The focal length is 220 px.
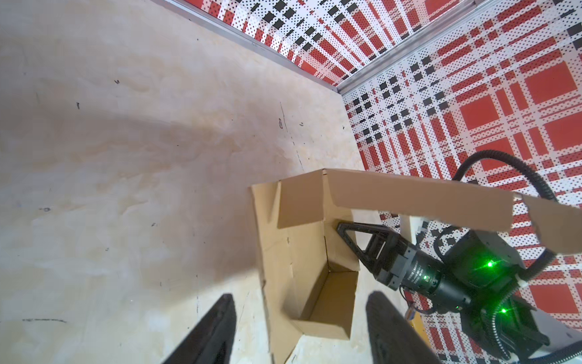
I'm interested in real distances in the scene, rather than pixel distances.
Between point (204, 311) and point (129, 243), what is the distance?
0.339 feet

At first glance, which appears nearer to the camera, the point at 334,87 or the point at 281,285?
the point at 281,285

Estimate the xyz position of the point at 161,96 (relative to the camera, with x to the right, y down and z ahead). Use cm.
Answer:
(-16.1, -10.0, 28.8)

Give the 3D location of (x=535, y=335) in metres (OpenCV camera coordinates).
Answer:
(0.308, 0.180, 0.267)

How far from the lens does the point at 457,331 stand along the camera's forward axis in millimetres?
665

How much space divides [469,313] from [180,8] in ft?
1.977

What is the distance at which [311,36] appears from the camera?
0.561 m

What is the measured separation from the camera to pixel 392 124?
73.1 centimetres

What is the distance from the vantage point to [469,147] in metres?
0.609

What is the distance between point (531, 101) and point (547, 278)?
41.6 centimetres

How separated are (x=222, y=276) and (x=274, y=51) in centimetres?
49.6

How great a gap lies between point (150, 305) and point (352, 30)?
66.5cm

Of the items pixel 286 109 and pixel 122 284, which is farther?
pixel 286 109

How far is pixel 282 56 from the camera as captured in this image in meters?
0.571

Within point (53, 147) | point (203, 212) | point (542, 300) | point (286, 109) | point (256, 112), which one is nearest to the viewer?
point (53, 147)

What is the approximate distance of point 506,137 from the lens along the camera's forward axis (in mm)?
557

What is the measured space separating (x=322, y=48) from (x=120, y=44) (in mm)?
483

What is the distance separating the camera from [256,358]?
0.282m

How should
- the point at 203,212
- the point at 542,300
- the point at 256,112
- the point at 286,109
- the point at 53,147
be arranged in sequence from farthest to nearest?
the point at 542,300, the point at 286,109, the point at 256,112, the point at 203,212, the point at 53,147

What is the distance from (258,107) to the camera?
41.9 cm

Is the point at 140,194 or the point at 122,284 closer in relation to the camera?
the point at 122,284

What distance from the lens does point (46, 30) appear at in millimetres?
224

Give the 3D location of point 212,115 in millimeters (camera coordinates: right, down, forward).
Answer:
(-115, -92, 337)
